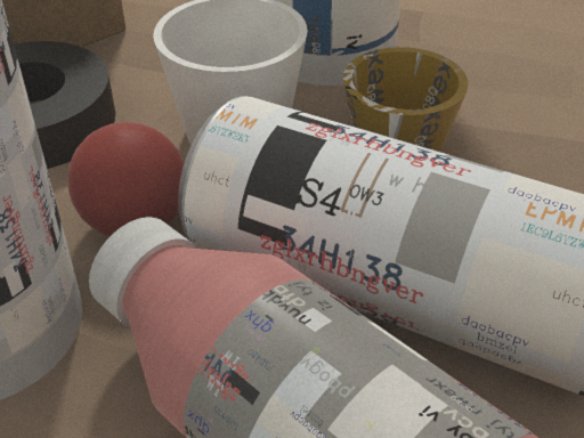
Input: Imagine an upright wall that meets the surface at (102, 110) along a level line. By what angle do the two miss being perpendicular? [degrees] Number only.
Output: 90
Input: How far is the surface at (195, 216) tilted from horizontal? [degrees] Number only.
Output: 80
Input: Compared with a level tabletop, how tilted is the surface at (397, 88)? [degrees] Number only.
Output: 77
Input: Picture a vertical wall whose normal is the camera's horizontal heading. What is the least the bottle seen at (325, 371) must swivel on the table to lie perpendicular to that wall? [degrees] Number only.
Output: 45
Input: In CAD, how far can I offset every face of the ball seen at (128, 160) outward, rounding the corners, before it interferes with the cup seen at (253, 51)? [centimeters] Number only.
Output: 2.1
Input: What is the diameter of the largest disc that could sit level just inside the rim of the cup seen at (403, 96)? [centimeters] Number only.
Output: 3.9
